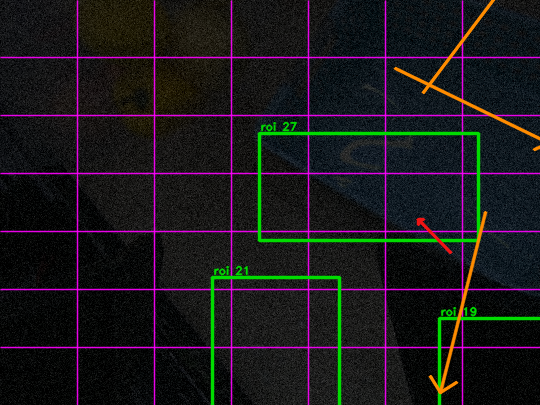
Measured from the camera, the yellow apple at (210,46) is 30 centimeters away.
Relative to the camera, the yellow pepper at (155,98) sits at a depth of 32 centimeters.
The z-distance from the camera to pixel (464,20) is 34 centimeters.
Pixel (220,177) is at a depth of 45 centimeters.
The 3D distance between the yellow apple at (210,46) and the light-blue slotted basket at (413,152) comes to 23 centimeters.
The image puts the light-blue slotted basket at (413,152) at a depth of 39 centimeters.
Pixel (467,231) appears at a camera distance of 36 centimeters.
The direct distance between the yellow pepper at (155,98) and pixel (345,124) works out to 21 centimeters.
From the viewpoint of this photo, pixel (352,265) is 38 centimeters away.
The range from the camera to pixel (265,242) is 41 centimeters.
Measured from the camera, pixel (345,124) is 41 centimeters away.
